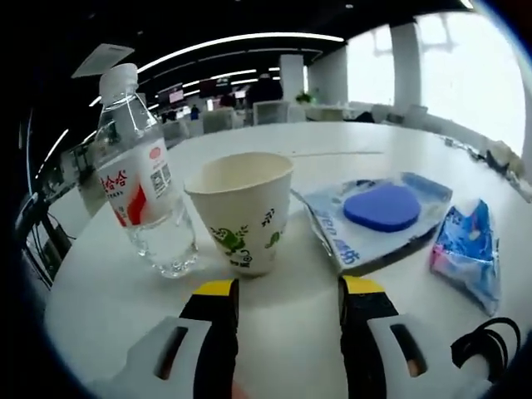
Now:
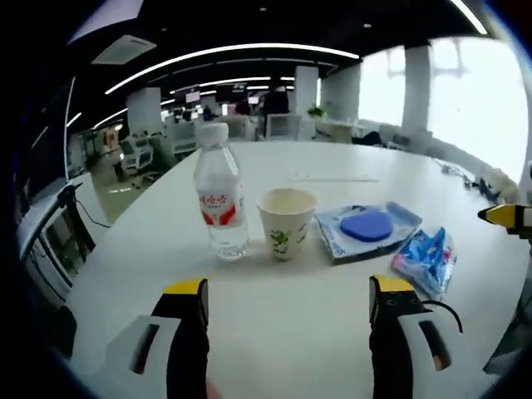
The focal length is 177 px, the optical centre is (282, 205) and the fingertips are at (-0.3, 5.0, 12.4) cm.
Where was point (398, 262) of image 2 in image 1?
[441, 260]
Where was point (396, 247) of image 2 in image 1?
[431, 235]
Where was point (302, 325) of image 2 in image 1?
out of view
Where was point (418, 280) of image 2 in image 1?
[470, 285]
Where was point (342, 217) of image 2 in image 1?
[346, 197]
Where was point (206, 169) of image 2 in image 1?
[102, 134]
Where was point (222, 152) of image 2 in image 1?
[124, 102]
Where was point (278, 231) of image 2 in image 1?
[223, 229]
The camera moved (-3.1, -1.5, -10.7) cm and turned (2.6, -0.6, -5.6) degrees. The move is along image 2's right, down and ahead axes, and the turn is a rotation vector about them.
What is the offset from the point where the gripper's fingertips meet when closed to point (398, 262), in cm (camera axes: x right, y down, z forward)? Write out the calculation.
In image 1: (441, 260)
Lens distortion: too large to triangulate
Estimated depth ≈ 20.5 cm
Right of the camera ≈ 16.6 cm
Down from the camera ≈ 8.2 cm
Offset = (right, down, depth) - fingertips = (16.6, 8.2, 20.5) - (-0.3, 5.0, 12.4) = (16.9, 3.2, 8.1) cm
Would closing now pinch that exact spot? no
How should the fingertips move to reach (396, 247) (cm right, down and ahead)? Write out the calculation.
In image 1: (431, 235)
Lens distortion: too large to triangulate
Estimated depth ≈ 24.9 cm
Right of the camera ≈ 19.3 cm
Down from the camera ≈ 7.1 cm
Offset = (right, down, depth) - fingertips = (19.3, 7.1, 24.9) - (-0.3, 5.0, 12.4) = (19.6, 2.1, 12.5) cm
Would closing now pinch that exact spot? no
